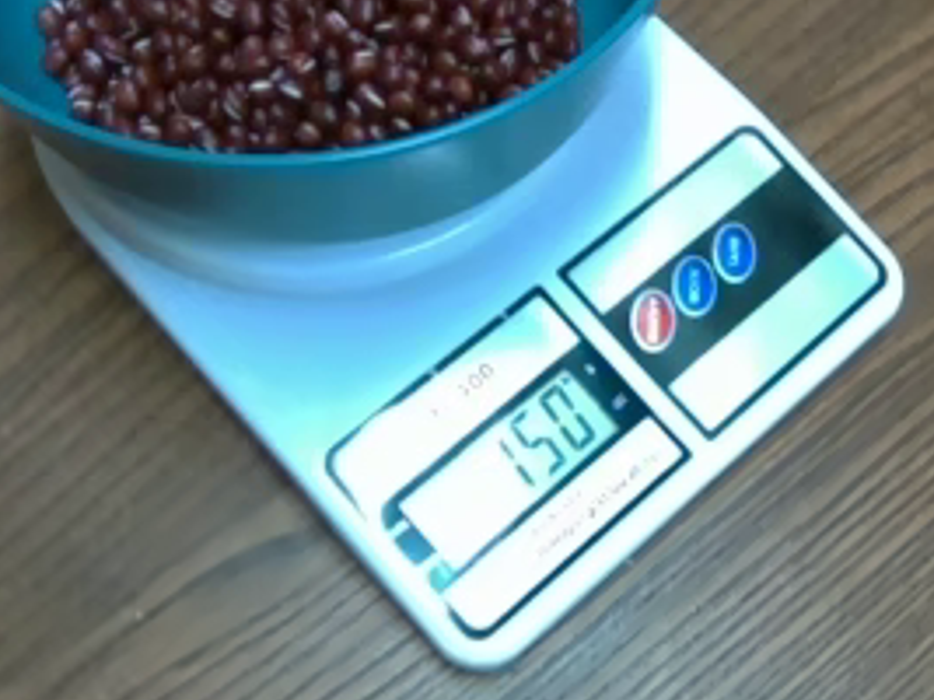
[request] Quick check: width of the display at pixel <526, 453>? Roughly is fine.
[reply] Roughly 21 mm
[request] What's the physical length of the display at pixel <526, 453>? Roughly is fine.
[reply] Roughly 52 mm
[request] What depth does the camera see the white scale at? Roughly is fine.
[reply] Roughly 271 mm
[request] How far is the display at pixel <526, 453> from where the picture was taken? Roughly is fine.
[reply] Roughly 267 mm
